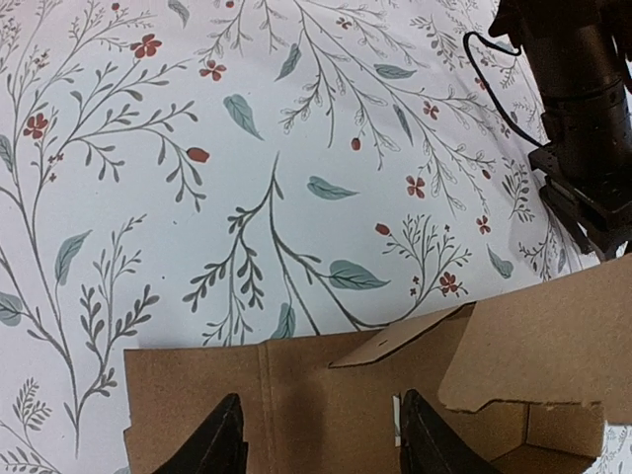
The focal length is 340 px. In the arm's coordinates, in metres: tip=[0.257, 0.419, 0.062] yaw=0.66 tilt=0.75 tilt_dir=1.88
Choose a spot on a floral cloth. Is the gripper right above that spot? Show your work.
Floral cloth: at (240, 172)
Going straight down, the gripper lands at: (287, 383)
Gap right in the picture ≈ -0.022 m
Gap up in the picture ≈ 0.098 m
Picture right, in the arm's axes = (cos(yaw), sin(yaw)) = (cos(0.66), sin(0.66)) = (0.790, 0.613)
Picture up, in the arm's axes = (-sin(yaw), cos(yaw)) = (-0.613, 0.790)
Move = gap right · picture right + gap up · picture up = -0.022 · (0.790, 0.613) + 0.098 · (-0.613, 0.790) = (-0.077, 0.064) m
Goal = tip + move = (0.257, 0.419) + (-0.077, 0.064) = (0.180, 0.483) m
Length of the move = √((-0.077)² + 0.064²) = 0.100 m
Lined up (within 0.02 m)? 0.100 ≥ 0.02, so no
